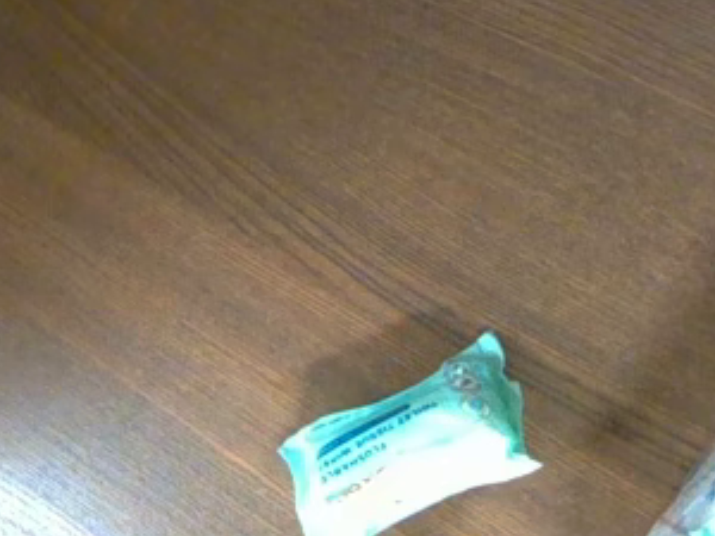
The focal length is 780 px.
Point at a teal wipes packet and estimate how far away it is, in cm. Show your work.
Pixel: (396, 453)
Endpoints: (299, 516), (520, 403)
Size in pixels = sqrt((520 - 299)^2 + (516 - 403)^2) = 248 px
Physical size ≈ 11.2 cm
Distance = focal length * physical size / size in pixels = 780 * 11.2 / 248 = 35.2 cm
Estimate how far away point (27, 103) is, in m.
0.48
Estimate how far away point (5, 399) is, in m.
0.43
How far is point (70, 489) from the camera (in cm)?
40.8
